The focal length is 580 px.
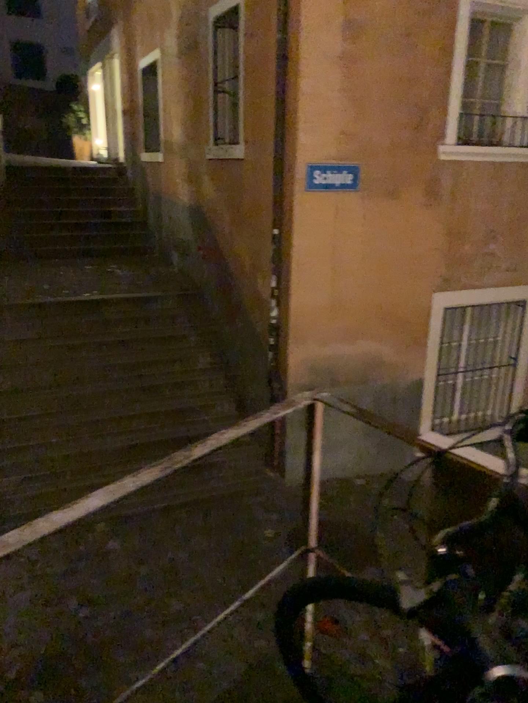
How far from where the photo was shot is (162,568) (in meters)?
4.30

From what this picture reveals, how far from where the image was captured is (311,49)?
14.8 feet

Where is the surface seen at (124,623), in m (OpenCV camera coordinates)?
(-0.90, 1.81, 3.76)

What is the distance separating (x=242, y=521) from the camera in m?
4.97

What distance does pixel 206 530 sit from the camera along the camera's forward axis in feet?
15.8

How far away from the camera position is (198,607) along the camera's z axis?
156 inches

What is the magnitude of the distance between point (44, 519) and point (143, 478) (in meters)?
0.20

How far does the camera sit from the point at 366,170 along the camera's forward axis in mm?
4906

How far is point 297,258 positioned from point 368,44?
1769 mm

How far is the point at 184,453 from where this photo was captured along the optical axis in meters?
1.15

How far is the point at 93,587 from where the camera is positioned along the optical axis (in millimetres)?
4055

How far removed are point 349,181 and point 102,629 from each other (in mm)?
3825

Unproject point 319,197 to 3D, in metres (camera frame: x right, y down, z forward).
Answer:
(0.47, -1.22, 4.86)

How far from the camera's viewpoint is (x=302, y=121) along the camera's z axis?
4633mm

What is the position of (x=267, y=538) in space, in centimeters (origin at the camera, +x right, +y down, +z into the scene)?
(3, 159, 473)
